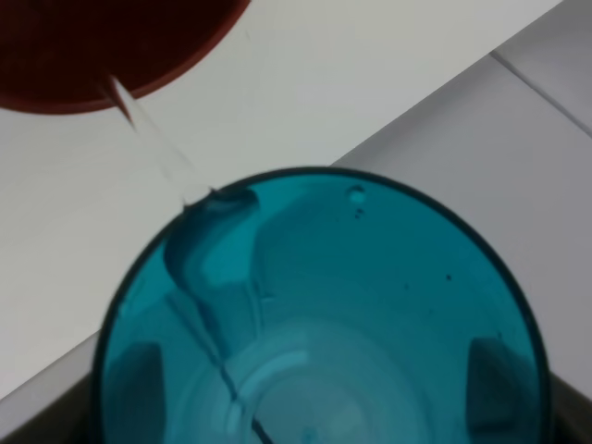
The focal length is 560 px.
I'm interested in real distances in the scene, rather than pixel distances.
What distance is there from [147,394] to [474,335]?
0.07 meters

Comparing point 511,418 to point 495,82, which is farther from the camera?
point 495,82

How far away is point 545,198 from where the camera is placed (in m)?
0.50

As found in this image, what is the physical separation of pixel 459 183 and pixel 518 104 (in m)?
0.10

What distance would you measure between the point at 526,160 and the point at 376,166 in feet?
0.46

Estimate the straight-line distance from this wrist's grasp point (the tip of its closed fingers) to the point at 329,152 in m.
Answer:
0.30

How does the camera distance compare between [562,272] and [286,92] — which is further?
[562,272]

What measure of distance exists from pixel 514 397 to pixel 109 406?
0.07m

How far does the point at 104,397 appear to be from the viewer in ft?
0.30

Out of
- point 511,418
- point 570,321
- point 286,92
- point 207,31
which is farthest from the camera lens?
point 570,321

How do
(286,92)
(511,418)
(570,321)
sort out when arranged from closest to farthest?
(511,418)
(286,92)
(570,321)

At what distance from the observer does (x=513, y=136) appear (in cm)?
50.8

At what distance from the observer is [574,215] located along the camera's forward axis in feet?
1.65

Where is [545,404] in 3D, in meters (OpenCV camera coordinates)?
(0.038, 0.028, 0.087)

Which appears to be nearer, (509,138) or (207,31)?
(207,31)

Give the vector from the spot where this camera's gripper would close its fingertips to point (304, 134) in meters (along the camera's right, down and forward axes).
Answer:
(0.002, -0.088, 0.249)

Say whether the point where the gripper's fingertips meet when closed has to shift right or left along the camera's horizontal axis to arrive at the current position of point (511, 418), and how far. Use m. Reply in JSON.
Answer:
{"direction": "right", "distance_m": 0.034}

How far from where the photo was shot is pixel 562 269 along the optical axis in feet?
1.60

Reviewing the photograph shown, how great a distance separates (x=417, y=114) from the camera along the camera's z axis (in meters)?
0.49

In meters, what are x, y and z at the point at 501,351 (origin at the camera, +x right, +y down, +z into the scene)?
(0.038, 0.024, 0.105)

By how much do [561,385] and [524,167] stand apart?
445 millimetres

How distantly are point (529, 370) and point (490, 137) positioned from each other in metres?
0.44

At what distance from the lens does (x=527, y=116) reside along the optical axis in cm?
51.7

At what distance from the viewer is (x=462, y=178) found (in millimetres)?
489

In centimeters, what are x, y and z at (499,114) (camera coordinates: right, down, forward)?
(18.1, -9.8, 51.1)

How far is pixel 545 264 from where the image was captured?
0.48m
